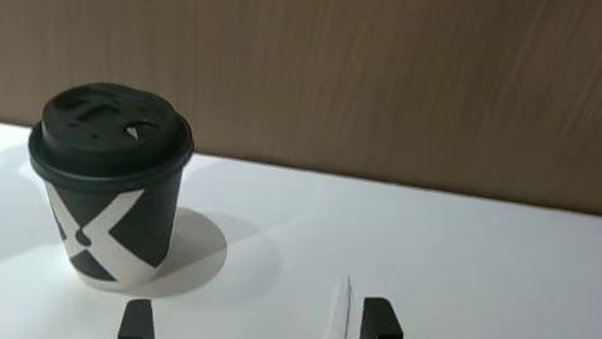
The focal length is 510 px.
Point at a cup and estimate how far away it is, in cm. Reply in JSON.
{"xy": [111, 147], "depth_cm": 25.4}
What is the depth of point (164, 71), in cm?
41.7
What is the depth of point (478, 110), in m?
0.389
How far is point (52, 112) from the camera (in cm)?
27.4
